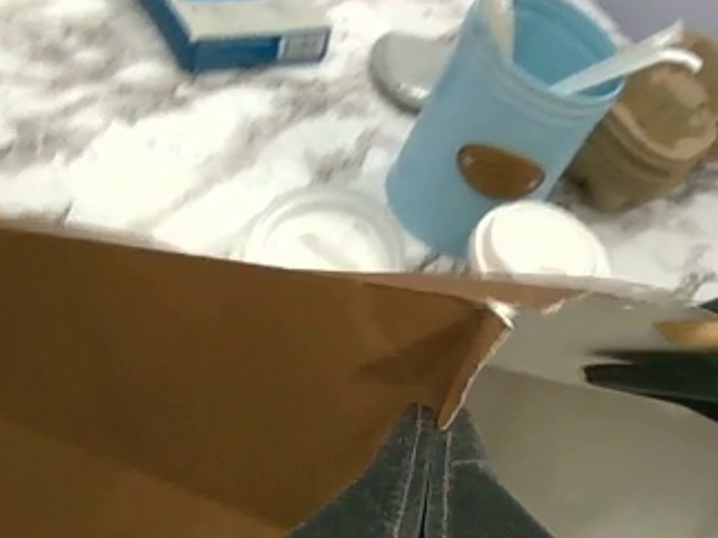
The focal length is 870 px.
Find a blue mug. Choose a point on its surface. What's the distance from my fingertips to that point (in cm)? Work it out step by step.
Where the fingertips would meet: pixel (437, 429), depth ≈ 14.9 cm
Blue mug: pixel (496, 136), depth ≈ 52.8 cm
Forward = object depth - fingertip depth = 52.8 - 14.9 = 37.9 cm
Right of the fingertips ≈ 2.0 cm
Down from the fingertips ≈ -13.0 cm
Distance = √(forward² + right² + down²) = √(37.9² + 2.0² + (-13.0)²) = 40.1 cm
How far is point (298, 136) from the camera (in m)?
0.616
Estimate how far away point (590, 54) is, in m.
0.573
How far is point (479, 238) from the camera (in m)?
0.496
